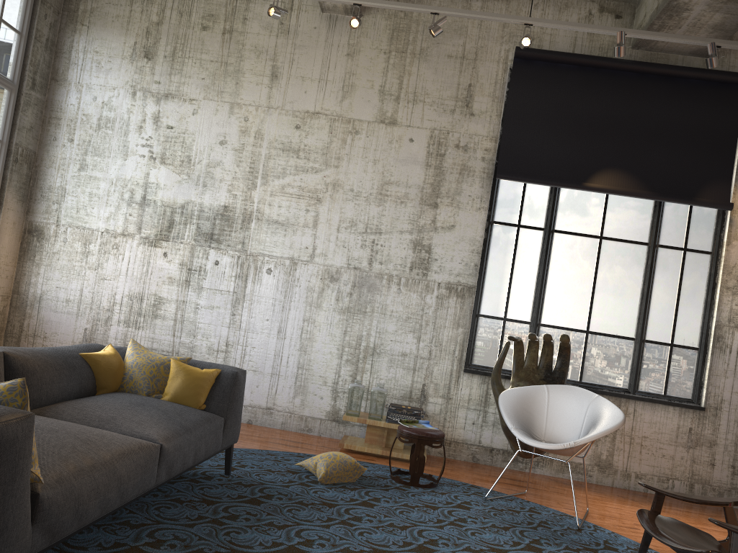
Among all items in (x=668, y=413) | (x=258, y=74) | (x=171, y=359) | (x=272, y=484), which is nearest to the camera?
(x=171, y=359)

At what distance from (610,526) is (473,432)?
1953mm

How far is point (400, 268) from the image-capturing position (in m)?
6.97

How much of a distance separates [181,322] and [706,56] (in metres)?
6.36

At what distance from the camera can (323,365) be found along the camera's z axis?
6985 mm

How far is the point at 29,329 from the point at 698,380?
7.37 meters

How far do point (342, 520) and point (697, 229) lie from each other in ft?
16.6

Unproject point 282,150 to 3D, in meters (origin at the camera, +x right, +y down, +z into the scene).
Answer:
(-0.97, -1.64, 7.13)

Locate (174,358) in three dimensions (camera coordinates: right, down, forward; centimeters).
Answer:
(-137, 44, 452)

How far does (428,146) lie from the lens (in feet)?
23.0

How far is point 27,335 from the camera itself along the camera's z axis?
7.25 metres

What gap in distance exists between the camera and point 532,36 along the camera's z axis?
6.99m

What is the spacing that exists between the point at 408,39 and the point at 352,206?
196 cm

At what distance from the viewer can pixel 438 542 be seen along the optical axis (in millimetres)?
4051

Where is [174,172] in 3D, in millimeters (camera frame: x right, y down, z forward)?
(-2201, -1409, 7213)

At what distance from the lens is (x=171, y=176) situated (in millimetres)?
7215

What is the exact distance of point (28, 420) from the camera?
7.32ft

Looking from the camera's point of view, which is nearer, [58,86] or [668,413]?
[668,413]

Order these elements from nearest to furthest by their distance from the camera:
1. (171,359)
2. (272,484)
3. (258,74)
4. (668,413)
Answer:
(171,359) → (272,484) → (668,413) → (258,74)

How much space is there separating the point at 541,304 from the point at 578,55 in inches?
106

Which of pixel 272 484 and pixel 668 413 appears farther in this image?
pixel 668 413

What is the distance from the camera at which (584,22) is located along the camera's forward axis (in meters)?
6.95
